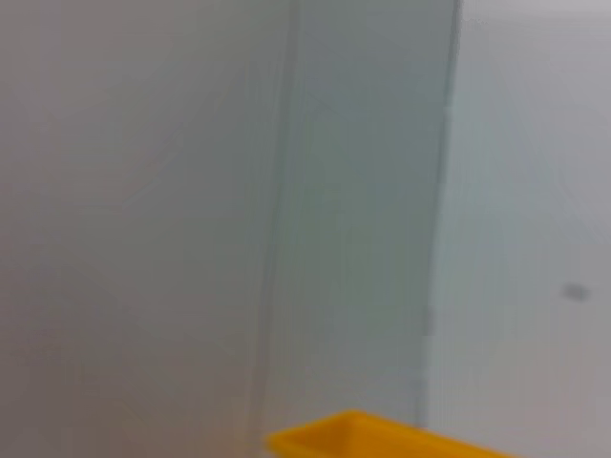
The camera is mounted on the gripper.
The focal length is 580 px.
(1) how far is it point (283, 34) to point (108, 416)
A) 674 mm B) 372 mm C) 1222 mm
Solution: B
(2) Which of these two is further from the camera: point (14, 165), point (165, 212)?
A) point (14, 165) B) point (165, 212)
Solution: B
(3) Determine whether point (293, 327) is positioned at a distance of less than 1100 mm from the camera.
A) No B) Yes
Solution: B
(4) what is distance of point (425, 111) to the camera
A) 397 mm B) 832 mm
Solution: B
